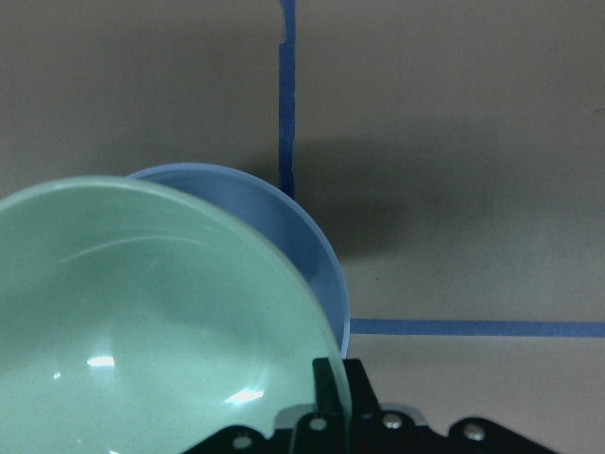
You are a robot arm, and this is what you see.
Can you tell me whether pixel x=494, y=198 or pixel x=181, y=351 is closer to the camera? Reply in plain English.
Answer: I'd say pixel x=181, y=351.
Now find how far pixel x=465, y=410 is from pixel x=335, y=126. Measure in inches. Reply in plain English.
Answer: 8.0 inches or so.
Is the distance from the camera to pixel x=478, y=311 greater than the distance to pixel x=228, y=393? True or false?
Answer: true
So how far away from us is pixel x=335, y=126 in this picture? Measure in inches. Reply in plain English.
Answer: 10.6 inches or so.
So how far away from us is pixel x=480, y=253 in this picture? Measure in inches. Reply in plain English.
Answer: Maybe 10.9 inches.
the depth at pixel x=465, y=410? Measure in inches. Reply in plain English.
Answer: Looks like 11.4 inches.
